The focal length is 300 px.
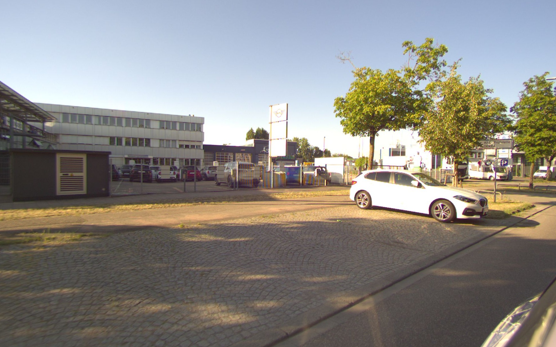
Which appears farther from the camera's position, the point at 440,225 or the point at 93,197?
the point at 93,197

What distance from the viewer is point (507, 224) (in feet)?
28.5

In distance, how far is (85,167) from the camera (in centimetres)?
1161

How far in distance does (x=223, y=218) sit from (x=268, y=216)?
4.23 feet

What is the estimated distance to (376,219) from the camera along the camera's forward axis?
8583 millimetres

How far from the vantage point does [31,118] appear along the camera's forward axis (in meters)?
45.3

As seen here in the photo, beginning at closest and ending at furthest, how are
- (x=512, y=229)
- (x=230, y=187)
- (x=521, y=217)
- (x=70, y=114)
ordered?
(x=512, y=229)
(x=521, y=217)
(x=230, y=187)
(x=70, y=114)

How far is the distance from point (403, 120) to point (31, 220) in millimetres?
17128

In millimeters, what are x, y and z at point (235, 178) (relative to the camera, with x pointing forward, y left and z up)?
(16724, 2404, -261)

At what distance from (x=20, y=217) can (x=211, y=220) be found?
184 inches

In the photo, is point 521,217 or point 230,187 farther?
point 230,187

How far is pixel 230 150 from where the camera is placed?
7313 cm

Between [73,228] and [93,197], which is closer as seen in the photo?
[73,228]

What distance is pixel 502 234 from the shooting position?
7.48 metres

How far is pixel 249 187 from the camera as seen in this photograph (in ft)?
60.0

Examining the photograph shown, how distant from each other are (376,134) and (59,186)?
17009 millimetres

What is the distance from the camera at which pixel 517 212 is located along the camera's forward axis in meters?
11.0

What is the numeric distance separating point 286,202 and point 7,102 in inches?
1460

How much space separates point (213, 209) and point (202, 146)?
184ft

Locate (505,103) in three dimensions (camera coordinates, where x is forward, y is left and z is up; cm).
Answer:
(2557, -1919, 569)

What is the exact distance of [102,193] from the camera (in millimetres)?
12002

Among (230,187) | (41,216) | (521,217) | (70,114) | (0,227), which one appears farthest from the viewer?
(70,114)

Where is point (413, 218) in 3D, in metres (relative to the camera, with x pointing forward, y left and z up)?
(8.92, -4.00, -1.27)
